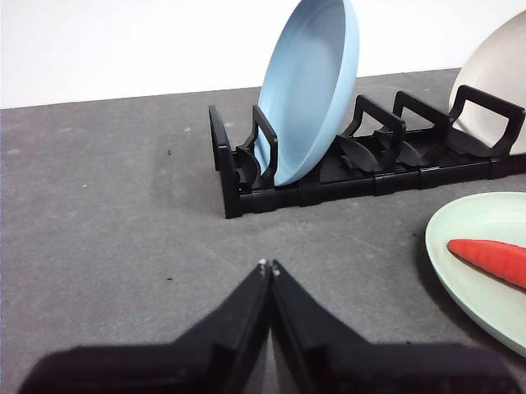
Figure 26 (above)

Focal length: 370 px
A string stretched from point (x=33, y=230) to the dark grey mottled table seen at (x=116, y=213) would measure 7.4 centimeters.
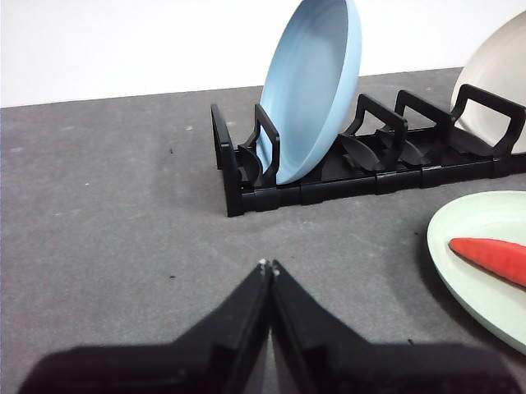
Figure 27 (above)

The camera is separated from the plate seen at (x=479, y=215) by 33.7 centimeters.
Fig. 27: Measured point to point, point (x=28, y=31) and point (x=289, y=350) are 74.4 centimeters apart.
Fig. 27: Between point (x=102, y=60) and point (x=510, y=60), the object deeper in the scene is point (x=102, y=60).
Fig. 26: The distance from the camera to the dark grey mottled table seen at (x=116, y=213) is 37.5 centimeters.
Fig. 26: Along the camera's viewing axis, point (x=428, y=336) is 24.9 centimeters out.
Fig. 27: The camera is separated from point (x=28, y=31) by 62.5 centimeters.
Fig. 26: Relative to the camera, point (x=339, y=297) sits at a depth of 27.9 centimeters.
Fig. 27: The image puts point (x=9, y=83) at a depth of 65.5 centimeters.
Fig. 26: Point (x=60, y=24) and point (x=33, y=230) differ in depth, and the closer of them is point (x=33, y=230).
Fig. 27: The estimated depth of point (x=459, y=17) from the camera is 78.4 centimeters.
